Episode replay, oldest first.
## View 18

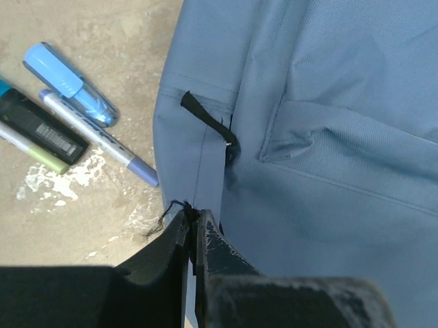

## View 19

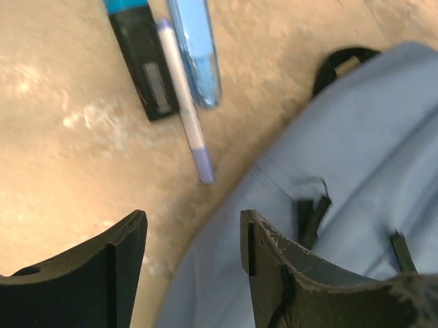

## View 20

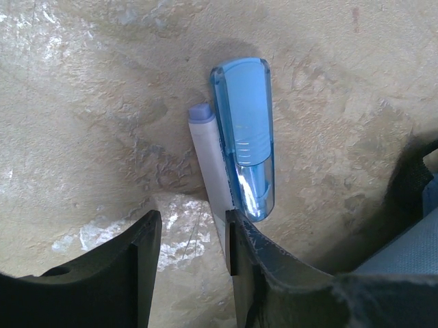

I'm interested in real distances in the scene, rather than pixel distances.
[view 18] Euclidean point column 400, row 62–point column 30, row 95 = 12.0 inches
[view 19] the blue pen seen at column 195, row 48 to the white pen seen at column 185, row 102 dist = 1.5 inches
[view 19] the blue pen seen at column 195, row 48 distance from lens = 8.0 inches
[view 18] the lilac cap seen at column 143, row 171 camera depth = 10.0 inches
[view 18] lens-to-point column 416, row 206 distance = 9.9 inches
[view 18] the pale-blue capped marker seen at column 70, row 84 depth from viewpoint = 9.3 inches
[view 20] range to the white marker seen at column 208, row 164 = 5.6 inches
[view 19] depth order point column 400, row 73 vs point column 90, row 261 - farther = point column 400, row 73
